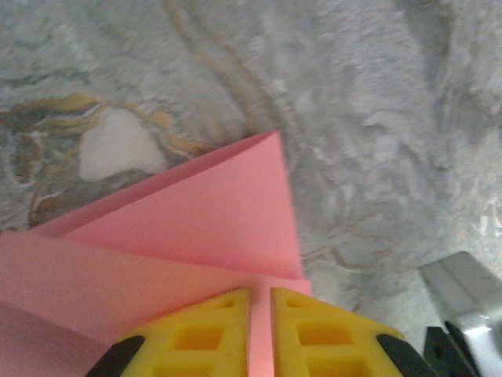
**Tell me the horizontal and vertical moves to align the end effector with the folded paper at pixel (x=204, y=219).
a: left: 1.4 cm / up: 3.0 cm b: left: 1.4 cm / down: 3.0 cm**
a

**depth from camera for the folded paper at pixel (x=204, y=219)
a: 84.2 cm b: 38.3 cm c: 17.5 cm d: 8.0 cm**
d

